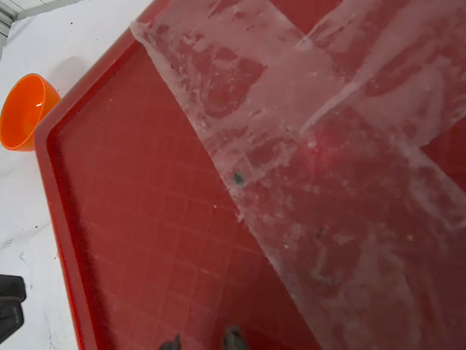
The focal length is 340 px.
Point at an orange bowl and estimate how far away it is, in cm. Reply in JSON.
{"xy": [32, 97], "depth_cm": 54.0}
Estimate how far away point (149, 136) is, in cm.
14.2
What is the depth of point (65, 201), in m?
0.152
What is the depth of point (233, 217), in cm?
11.1
